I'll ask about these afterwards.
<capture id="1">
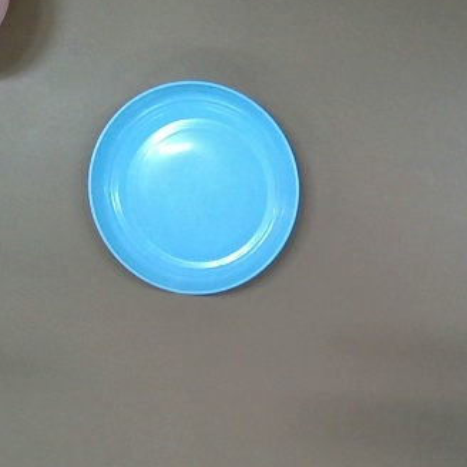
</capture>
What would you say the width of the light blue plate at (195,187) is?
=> 202 millimetres
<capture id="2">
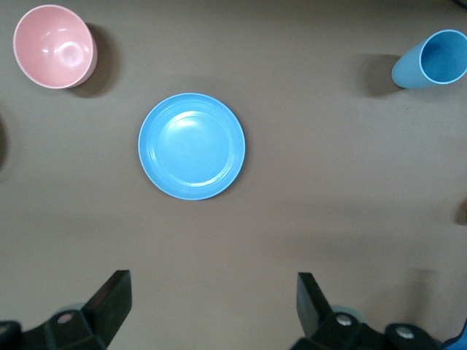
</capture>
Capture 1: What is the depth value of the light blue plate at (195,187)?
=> 538 millimetres
